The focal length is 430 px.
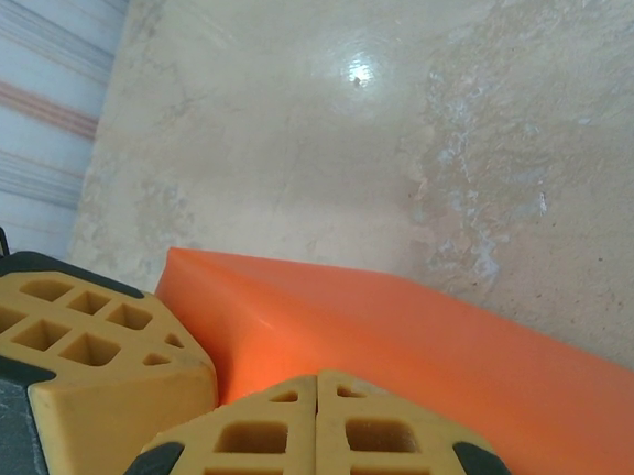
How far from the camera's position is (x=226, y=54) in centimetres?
43.9

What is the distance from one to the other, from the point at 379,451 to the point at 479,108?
0.766 feet

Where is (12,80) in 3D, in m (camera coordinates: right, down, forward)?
(-0.390, -0.201, 0.551)

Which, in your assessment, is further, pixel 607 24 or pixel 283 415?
pixel 607 24

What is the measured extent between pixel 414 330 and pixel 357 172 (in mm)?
192

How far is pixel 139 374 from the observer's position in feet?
0.322

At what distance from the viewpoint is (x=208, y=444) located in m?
0.064

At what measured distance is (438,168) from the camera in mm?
267

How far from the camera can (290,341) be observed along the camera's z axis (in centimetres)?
10.8

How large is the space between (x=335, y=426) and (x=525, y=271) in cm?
18.8

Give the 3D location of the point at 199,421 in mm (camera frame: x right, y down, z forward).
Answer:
(-19, 30, 71)

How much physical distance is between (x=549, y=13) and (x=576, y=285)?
0.509 feet

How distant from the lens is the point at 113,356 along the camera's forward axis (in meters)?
0.106

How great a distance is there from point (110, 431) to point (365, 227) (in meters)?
0.217

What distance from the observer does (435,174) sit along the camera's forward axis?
0.267 metres

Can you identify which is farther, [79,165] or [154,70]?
[79,165]

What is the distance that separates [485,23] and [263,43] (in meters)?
0.212

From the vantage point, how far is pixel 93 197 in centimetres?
55.5

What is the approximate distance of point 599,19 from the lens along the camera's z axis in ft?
0.747

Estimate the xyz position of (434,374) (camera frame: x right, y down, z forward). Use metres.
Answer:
(0.025, 0.029, 0.092)

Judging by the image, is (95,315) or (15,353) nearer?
(15,353)

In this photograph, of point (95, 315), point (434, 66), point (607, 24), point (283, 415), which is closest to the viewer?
point (283, 415)

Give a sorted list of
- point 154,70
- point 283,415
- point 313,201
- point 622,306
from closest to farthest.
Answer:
point 283,415 → point 622,306 → point 313,201 → point 154,70
